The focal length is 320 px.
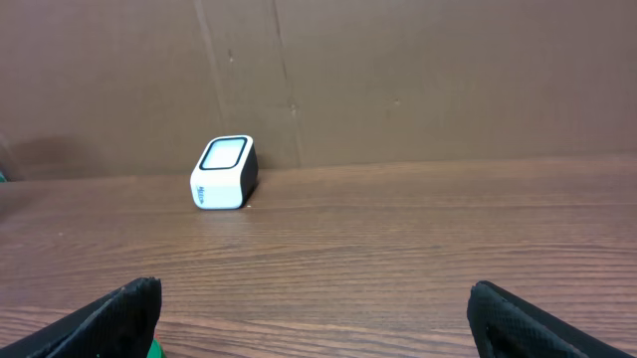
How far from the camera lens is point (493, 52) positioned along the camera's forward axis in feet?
1.664

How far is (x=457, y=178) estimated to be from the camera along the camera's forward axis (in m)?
0.531

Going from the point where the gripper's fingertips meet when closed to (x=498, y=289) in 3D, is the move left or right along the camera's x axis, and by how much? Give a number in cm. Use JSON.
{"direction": "right", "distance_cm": 4.7}

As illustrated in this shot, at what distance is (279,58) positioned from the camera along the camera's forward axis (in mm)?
575

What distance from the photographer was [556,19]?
47.3 centimetres

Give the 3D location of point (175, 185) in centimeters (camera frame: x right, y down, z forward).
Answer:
(-28.7, 1.6, 66.0)

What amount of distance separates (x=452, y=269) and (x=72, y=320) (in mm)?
352

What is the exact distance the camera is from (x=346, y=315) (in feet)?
1.027

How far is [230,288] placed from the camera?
0.367 meters

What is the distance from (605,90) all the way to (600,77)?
25 mm

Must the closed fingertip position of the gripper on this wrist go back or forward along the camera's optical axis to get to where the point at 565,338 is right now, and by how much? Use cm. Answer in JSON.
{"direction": "back", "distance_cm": 3.4}

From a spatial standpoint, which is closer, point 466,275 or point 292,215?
point 466,275

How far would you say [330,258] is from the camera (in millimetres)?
393

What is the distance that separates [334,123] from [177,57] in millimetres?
324

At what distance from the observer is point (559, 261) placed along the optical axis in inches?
13.31

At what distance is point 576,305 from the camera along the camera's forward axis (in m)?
0.288

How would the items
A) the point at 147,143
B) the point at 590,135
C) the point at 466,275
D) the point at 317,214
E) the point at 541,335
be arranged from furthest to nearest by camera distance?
the point at 147,143 > the point at 590,135 > the point at 317,214 > the point at 466,275 > the point at 541,335

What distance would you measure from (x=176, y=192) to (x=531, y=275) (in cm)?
58.1

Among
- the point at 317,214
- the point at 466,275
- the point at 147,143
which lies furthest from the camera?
the point at 147,143

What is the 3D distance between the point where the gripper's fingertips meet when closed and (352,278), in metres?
0.276

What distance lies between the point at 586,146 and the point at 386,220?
0.386 m

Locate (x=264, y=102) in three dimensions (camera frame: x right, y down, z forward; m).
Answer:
(-0.098, -0.143, 0.616)

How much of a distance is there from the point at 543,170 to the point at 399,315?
0.385 metres

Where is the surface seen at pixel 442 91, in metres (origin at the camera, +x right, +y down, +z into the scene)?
(0.215, -0.146, 0.547)

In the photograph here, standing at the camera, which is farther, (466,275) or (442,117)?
(442,117)

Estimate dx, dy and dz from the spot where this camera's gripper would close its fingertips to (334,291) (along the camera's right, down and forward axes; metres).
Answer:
(0.021, 0.086, 0.247)

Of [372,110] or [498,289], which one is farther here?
[372,110]
